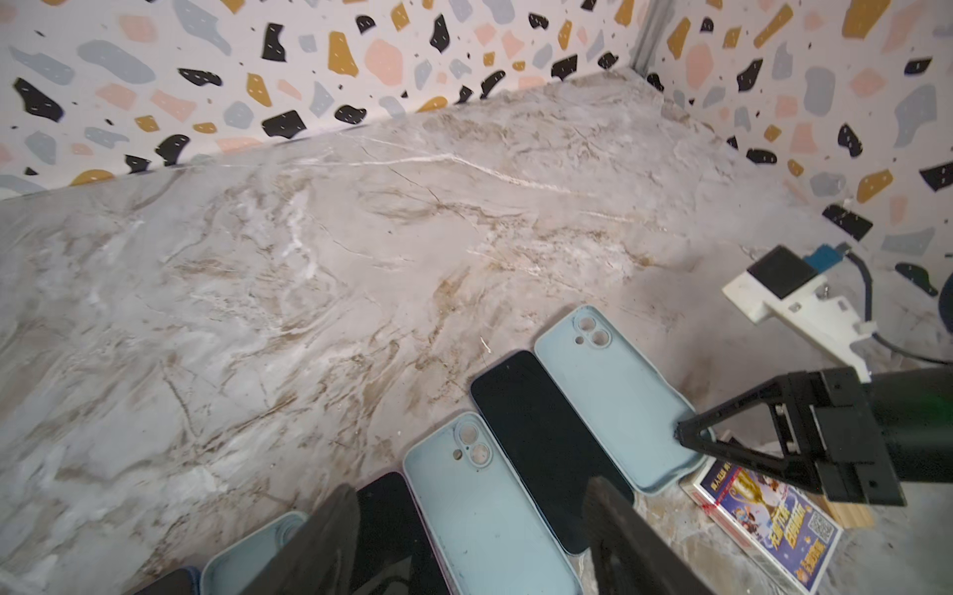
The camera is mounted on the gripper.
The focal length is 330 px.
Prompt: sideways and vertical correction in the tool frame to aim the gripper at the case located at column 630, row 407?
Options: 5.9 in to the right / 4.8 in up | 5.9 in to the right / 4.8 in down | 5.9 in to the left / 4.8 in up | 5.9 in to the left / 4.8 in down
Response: 5.9 in to the right / 4.8 in down

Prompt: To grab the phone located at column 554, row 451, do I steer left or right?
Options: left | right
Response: right

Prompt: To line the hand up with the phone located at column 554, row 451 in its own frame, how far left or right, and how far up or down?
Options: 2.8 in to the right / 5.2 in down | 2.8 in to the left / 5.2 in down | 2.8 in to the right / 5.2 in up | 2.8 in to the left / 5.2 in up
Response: 2.8 in to the right / 5.2 in down

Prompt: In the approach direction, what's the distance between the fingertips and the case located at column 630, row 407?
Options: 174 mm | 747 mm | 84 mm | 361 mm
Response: 174 mm

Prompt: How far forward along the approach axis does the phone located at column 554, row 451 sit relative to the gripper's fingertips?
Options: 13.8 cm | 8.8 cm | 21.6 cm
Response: 13.8 cm

